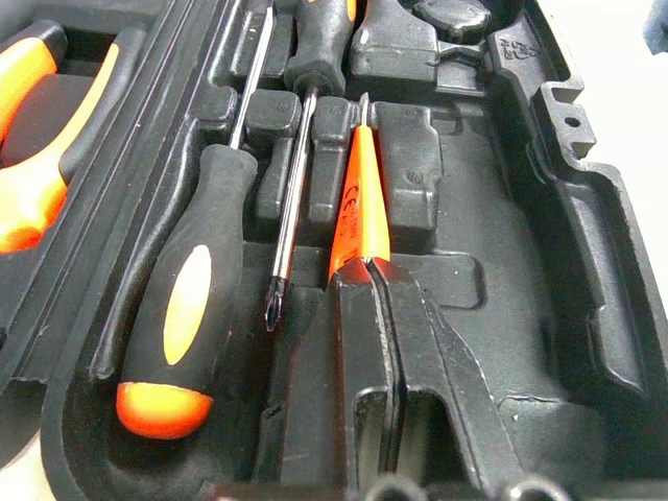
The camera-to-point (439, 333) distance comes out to 7.8 centimetres.
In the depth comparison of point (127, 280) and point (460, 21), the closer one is point (127, 280).
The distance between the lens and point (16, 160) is 12.3 centimetres.
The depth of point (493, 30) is 18.5 centimetres.
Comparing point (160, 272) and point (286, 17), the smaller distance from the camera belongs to point (160, 272).
